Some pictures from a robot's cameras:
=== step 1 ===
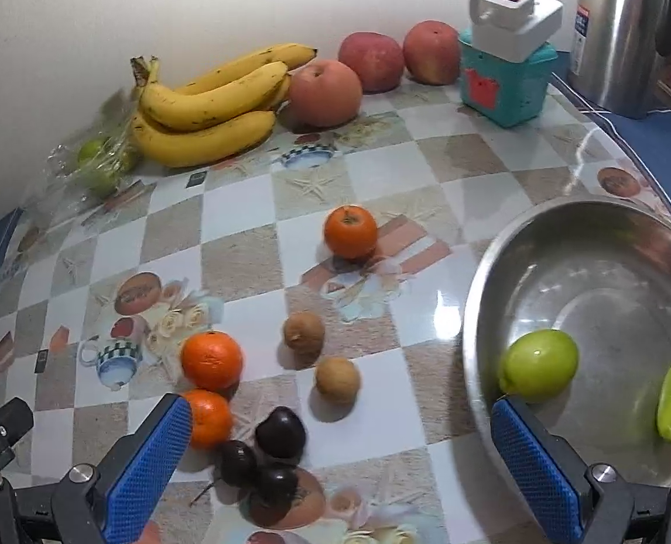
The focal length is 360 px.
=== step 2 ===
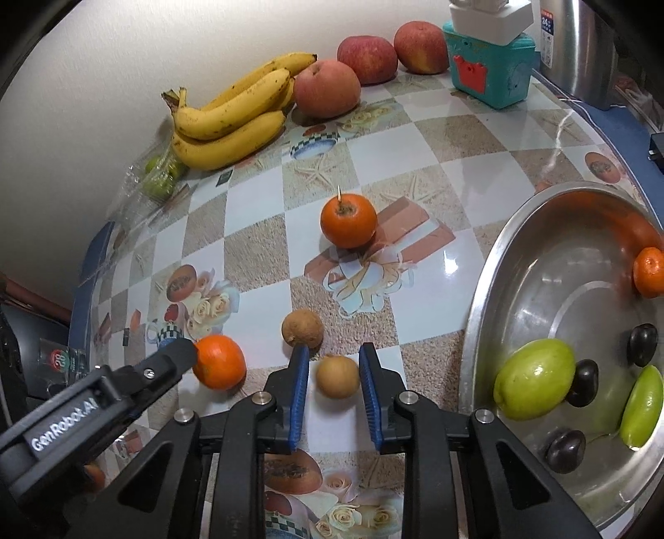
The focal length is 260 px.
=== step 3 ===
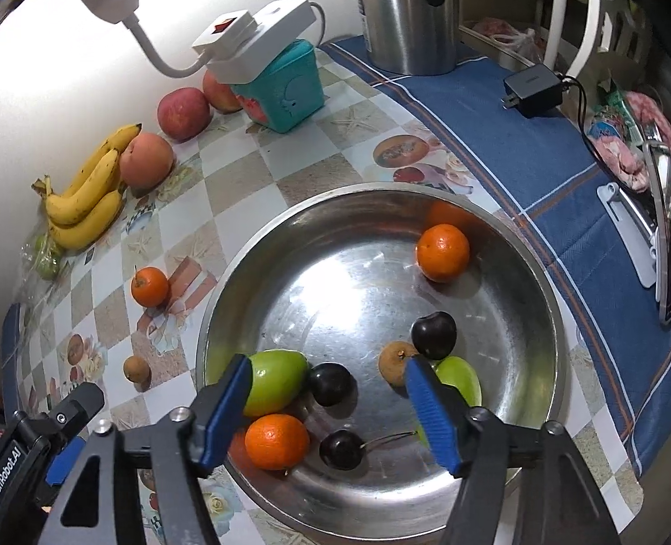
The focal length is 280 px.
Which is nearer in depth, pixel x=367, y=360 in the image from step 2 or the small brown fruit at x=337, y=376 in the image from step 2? pixel x=367, y=360 in the image from step 2
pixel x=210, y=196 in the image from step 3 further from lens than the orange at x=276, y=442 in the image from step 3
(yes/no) Yes
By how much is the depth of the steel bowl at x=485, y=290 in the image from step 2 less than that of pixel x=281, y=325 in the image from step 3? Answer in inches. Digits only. 3.5
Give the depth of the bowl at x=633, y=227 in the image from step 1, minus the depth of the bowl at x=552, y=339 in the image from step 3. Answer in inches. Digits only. 2.8
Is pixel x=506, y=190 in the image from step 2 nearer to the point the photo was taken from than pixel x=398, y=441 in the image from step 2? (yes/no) No
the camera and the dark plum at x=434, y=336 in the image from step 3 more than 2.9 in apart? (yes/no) Yes
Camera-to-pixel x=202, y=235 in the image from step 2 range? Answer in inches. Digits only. 9.3
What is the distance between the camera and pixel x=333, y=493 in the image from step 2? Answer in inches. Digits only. 4.8
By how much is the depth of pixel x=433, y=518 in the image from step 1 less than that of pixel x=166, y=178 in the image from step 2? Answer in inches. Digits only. 5.2
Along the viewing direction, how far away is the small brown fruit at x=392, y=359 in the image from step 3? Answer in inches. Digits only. 5.9
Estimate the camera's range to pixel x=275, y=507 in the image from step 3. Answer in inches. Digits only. 4.7
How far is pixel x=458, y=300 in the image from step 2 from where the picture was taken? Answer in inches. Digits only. 5.4
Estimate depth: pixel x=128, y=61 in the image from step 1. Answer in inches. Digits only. 13.8
